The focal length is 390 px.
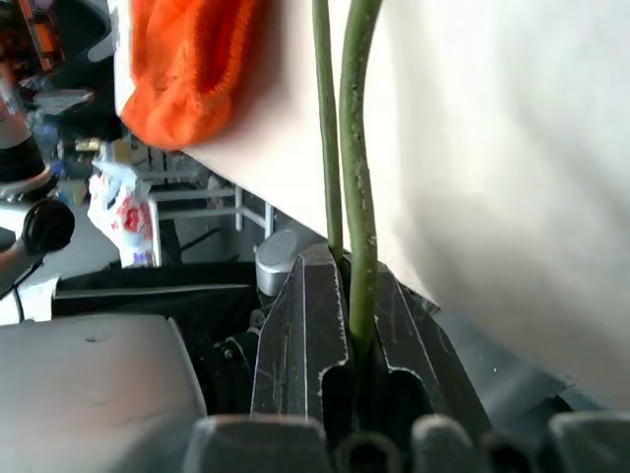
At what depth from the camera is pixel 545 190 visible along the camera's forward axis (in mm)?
78

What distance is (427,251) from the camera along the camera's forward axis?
10.5cm

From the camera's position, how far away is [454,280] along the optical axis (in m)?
0.10

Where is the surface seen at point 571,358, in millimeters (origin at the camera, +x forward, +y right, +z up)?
(79, 54, -25)

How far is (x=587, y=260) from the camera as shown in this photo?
0.07 m

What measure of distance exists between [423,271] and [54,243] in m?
0.44

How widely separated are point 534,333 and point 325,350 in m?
0.05

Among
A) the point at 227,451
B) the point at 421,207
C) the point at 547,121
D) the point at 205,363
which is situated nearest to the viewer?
the point at 227,451

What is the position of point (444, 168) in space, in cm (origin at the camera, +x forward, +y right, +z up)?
(9.7, 3.4, 1.7)

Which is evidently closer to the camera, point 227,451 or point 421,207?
point 227,451

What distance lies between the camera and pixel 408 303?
6.7 centimetres

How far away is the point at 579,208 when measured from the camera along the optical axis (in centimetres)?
7.4

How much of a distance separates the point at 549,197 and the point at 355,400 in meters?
0.06

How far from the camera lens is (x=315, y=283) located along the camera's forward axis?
0.07 m

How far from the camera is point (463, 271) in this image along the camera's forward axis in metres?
0.10

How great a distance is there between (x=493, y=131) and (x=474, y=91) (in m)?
0.01

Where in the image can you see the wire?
(356,148)

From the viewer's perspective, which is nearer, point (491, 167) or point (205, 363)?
point (491, 167)
